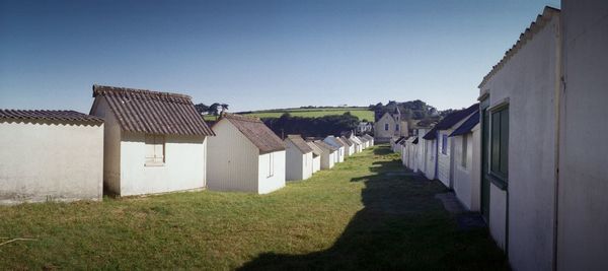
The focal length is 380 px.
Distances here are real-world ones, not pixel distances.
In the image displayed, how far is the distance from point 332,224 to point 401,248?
3052 mm

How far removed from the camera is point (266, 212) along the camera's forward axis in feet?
41.0

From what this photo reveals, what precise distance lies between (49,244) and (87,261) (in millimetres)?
1323

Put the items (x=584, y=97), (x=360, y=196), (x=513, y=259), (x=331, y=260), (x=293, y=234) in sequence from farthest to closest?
1. (x=360, y=196)
2. (x=293, y=234)
3. (x=331, y=260)
4. (x=513, y=259)
5. (x=584, y=97)

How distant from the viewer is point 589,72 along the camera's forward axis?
10.4ft

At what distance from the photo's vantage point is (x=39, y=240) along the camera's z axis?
26.0 feet

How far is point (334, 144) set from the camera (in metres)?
48.5

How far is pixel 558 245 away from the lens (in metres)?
3.93

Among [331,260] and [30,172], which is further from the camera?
[30,172]

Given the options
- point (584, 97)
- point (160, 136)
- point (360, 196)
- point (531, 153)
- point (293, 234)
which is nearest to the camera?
point (584, 97)

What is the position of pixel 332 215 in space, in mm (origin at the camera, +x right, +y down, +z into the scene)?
(952, 2639, 12367)

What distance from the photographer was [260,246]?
856 centimetres

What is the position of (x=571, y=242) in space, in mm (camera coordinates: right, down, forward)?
(2536, 1011, 3562)

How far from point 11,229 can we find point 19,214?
148 centimetres

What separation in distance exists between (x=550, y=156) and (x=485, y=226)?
19.4 ft

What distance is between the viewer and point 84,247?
7.83 metres

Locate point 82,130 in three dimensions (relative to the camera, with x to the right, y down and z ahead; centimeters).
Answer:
(-696, -16, 1180)

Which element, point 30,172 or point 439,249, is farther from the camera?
point 30,172

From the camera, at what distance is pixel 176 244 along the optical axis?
27.6ft

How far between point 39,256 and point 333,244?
6.00 meters

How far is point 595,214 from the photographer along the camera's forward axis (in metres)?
2.97

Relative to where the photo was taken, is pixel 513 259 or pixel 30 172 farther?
pixel 30 172

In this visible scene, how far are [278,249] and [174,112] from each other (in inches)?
375
